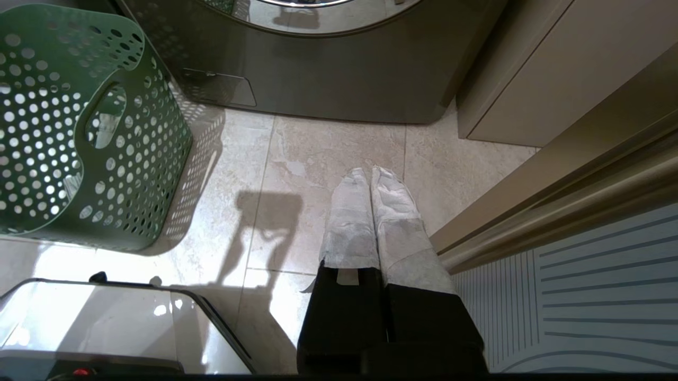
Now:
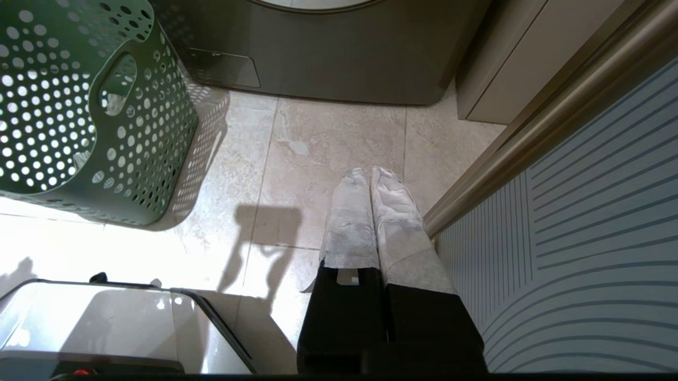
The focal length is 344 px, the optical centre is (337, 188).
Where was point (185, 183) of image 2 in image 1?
[179, 206]
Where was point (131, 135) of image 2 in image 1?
[121, 165]
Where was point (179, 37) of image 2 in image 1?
[173, 56]
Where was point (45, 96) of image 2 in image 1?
[34, 120]
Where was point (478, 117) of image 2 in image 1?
[479, 136]
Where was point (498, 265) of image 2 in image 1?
[502, 317]
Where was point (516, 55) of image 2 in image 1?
[519, 79]
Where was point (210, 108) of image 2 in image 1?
[204, 127]
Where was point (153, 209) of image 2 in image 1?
[145, 236]
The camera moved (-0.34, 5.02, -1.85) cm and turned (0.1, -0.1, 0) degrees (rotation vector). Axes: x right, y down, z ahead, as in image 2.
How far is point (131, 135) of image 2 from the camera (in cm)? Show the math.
In image 1: (121, 165)
Lens distortion: small
Without the rotation = (121, 165) rotated by (-0.1, 0.1, 0) degrees = (122, 166)
Parallax in y = 166 − 135 = 31 px
Pixels from centre = 166 − 188 = -22 px
Depth = (focal length × move down − pixels from centre × move ahead) / parallax = (344 × 5.02 − (-22) × (-1.85)) / 31 = (1726.88 − 40.7) / 31 = 1686.18 / 31 = 54.4 cm
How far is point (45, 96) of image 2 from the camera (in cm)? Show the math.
In image 1: (34, 120)
Lens distortion: small
Without the rotation = (34, 120) rotated by (-0.1, 0.1, 0) degrees = (35, 121)
Parallax in y = 121 − 96 = 25 px
Pixels from centre = 121 − 188 = -67 px
Depth = (focal length × move down − pixels from centre × move ahead) / parallax = (344 × 5.02 − (-67) × (-1.85)) / 25 = (1726.88 − 123.95) / 25 = 1602.93 / 25 = 64.1 cm
